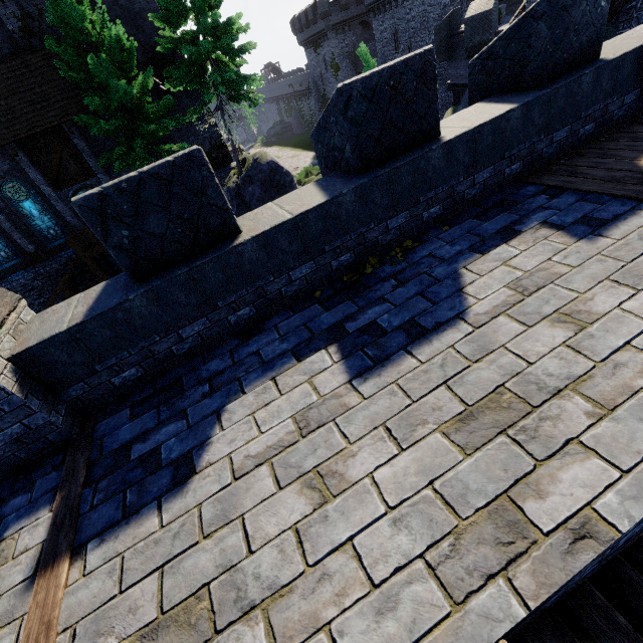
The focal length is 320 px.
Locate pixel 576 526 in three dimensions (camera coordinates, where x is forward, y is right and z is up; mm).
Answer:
(1787, 1416, -1142)

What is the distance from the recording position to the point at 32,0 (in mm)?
17219

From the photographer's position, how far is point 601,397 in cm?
225

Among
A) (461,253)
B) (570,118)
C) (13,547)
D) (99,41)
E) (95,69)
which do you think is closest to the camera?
(13,547)

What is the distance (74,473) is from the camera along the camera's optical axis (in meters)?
3.16

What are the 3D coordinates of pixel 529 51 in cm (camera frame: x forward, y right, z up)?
(442, 287, 371)

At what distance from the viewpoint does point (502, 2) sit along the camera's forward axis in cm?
2884

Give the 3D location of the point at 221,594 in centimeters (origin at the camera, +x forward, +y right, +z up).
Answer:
(204, -64, -173)

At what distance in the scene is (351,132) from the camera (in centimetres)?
383

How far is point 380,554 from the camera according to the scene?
1941 mm

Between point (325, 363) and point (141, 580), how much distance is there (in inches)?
85.5

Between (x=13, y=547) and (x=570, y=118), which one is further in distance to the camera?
(x=570, y=118)

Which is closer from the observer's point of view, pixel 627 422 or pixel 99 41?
pixel 627 422

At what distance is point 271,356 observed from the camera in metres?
3.62

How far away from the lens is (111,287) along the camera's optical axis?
12.5ft

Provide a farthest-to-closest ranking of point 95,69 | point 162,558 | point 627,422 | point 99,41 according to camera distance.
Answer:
point 99,41, point 95,69, point 162,558, point 627,422

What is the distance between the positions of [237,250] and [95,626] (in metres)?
3.25

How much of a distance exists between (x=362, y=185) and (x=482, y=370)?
2.55 m

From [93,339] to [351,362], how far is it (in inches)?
109

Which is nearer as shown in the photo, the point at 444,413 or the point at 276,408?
the point at 444,413

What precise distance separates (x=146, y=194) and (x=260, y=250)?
1.27 metres

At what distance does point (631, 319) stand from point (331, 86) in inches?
2320

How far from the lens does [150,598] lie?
2160 mm
